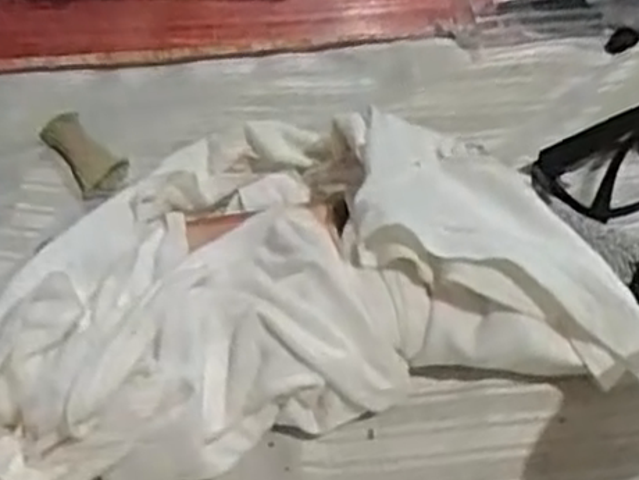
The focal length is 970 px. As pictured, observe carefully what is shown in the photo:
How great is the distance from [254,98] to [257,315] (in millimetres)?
176

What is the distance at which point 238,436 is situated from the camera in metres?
0.321

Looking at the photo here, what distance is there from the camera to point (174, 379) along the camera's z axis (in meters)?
0.299

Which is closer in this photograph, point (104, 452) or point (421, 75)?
point (104, 452)

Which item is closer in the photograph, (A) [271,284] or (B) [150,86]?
(A) [271,284]

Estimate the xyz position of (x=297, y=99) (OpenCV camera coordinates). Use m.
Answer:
(-0.010, -0.066, 0.456)

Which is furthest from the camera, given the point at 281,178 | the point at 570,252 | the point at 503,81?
the point at 503,81

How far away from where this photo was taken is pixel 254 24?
519 millimetres

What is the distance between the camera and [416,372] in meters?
0.350

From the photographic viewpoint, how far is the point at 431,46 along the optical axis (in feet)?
1.581

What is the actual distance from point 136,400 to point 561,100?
0.821ft

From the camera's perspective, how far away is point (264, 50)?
1.642 feet

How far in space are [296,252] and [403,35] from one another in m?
0.217

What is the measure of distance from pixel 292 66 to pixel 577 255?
0.214 meters

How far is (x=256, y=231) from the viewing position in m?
0.343

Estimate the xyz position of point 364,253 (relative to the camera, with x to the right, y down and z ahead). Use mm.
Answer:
(15, 5, 332)

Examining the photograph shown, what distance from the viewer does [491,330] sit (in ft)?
1.072

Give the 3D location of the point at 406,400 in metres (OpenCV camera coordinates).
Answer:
(0.031, 0.057, 0.342)

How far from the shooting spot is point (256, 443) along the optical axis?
327 mm

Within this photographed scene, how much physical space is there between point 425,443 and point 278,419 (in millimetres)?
51

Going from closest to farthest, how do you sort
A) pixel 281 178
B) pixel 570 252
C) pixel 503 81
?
pixel 570 252, pixel 281 178, pixel 503 81

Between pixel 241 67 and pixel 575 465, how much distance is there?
260mm

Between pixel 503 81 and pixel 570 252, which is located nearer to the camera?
pixel 570 252
